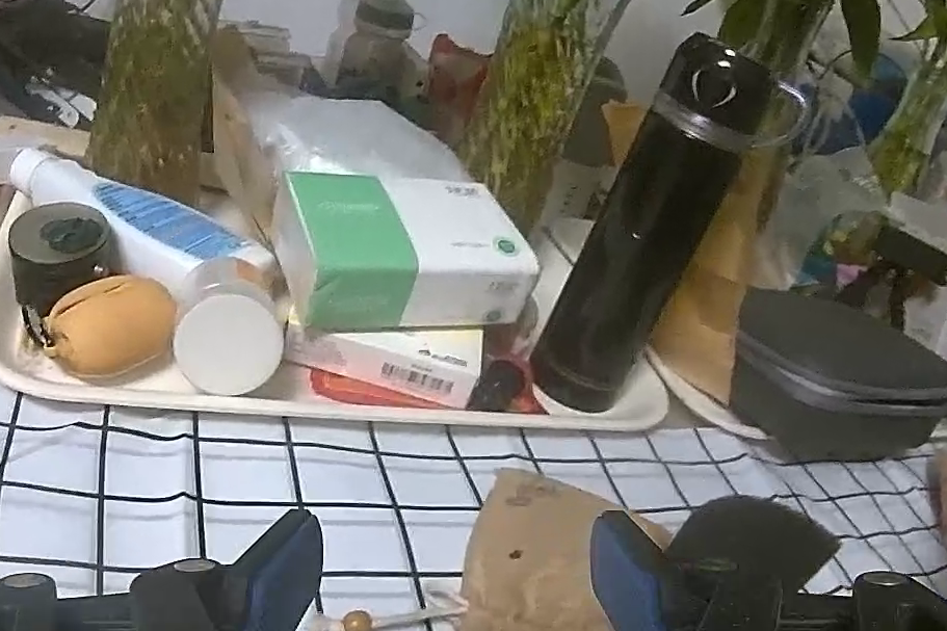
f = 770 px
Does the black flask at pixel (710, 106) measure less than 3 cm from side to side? no
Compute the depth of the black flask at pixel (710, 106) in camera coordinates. around 38.0 cm
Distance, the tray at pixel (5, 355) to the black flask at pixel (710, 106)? around 38.2 cm
